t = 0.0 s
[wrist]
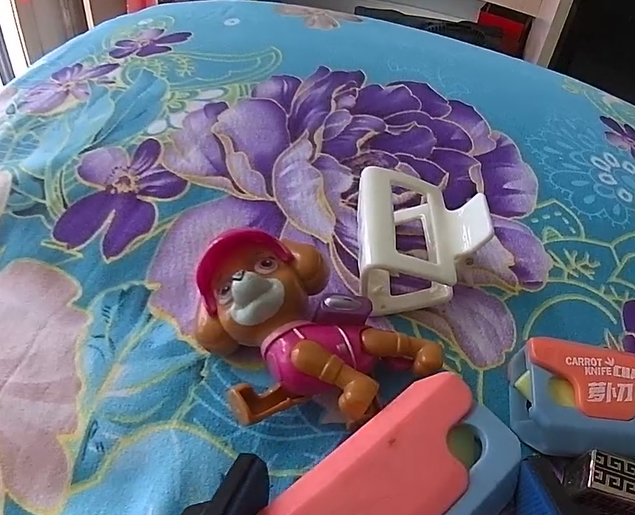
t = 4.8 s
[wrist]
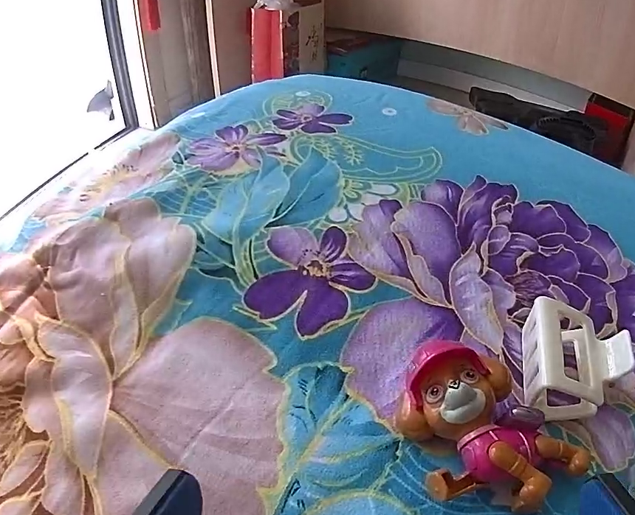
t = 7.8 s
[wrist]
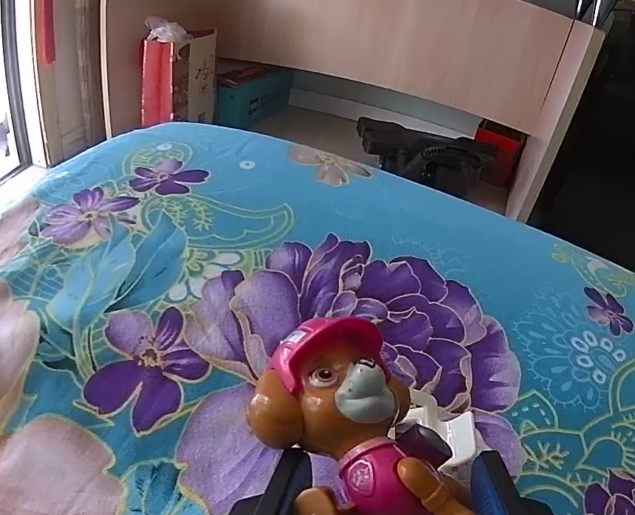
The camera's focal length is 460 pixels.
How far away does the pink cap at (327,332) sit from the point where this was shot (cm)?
11.7
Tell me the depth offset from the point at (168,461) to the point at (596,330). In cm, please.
8.8
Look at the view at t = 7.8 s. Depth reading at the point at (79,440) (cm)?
18.1
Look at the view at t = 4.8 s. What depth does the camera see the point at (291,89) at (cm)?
44.6
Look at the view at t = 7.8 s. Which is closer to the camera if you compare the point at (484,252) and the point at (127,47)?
point at (484,252)
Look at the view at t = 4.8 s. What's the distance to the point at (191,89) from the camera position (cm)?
141.3
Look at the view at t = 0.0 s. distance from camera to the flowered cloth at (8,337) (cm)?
15.4
